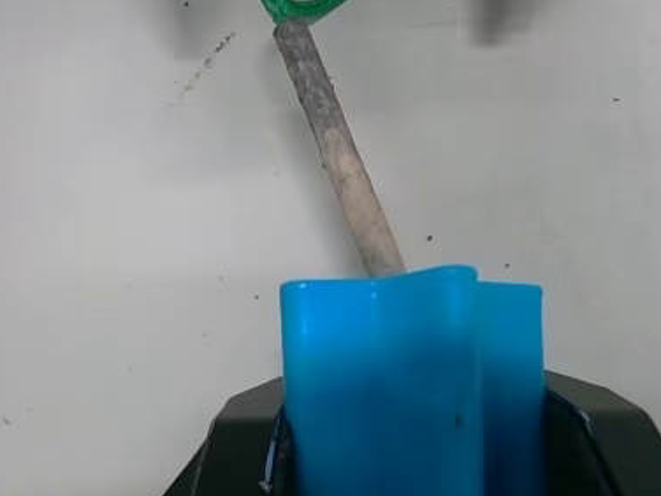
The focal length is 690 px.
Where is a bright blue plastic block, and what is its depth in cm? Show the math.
Pixel: (410, 370)
Endpoints: (285, 406), (542, 400)
Apparent span = √((542 − 285)² + (406 − 400)²) = 257 px
Actual span ≈ 3.1 cm
Distance from the camera = focal length × actual span / apparent span = 690 × 3.1 / 257 = 8.3 cm
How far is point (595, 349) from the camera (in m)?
0.10
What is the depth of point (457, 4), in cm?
12.1
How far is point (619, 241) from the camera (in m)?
0.11
